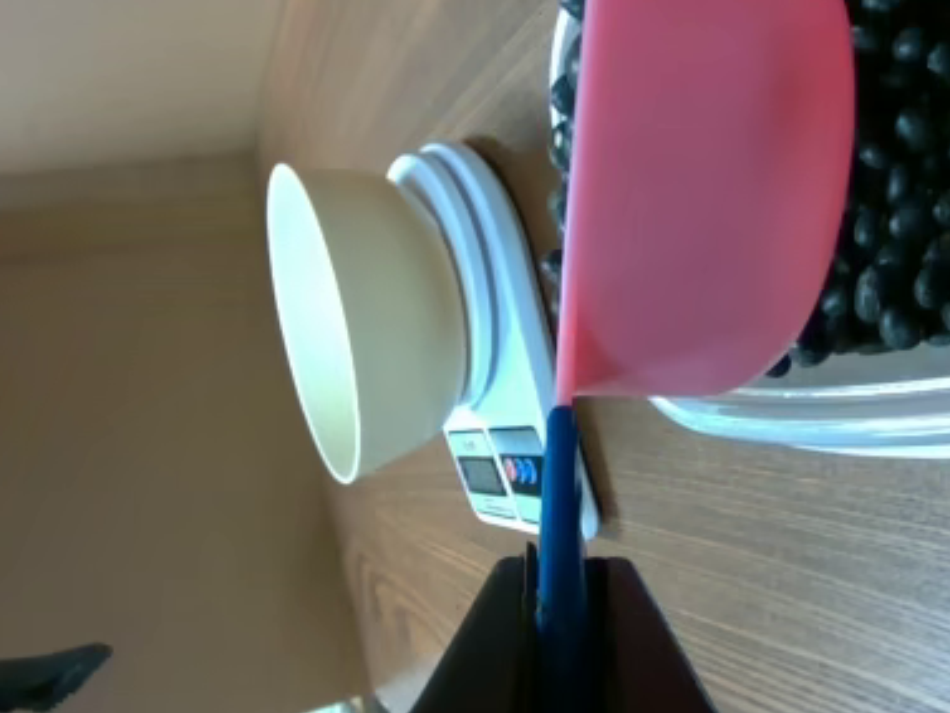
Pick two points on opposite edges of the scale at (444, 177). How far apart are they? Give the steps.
True size ~ 21.4 cm
Edges: (444, 144), (529, 533)
Apparent size = sqrt((529 - 444)**2 + (533 - 144)**2) = 398 px
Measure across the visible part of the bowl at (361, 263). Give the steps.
True size ~ 14.0 cm
Edges: (347, 171), (395, 459)
Apparent size = sqrt((395 - 347)**2 + (459 - 171)**2) = 292 px
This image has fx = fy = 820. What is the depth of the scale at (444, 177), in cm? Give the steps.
Distance from the camera = focal length * true size / apparent size = 820 * 21.4 / 398 = 44.1 cm
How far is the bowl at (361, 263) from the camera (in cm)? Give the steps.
Distance from the camera = focal length * true size / apparent size = 820 * 14.0 / 292 = 39.3 cm
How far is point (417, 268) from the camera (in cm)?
37.8
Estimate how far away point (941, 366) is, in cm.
15.1
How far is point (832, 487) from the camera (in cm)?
25.7
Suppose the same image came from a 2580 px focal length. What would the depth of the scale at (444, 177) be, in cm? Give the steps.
Distance from the camera = focal length * true size / apparent size = 2580 * 21.4 / 398 = 138.7 cm
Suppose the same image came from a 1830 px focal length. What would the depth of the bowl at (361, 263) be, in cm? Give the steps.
Distance from the camera = focal length * true size / apparent size = 1830 * 14.0 / 292 = 87.7 cm
